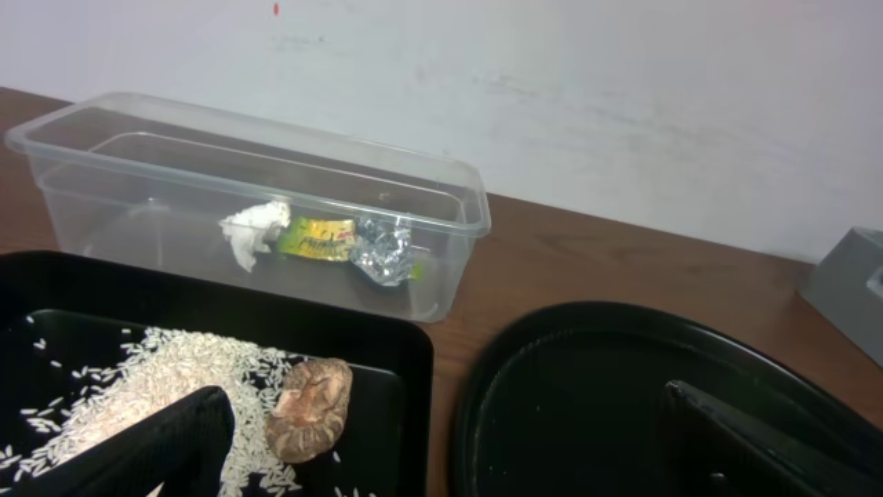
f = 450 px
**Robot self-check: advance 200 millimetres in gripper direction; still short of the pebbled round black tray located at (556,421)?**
No

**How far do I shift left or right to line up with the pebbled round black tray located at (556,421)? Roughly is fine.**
Right: 78 millimetres

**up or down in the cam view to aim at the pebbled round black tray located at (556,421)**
Down

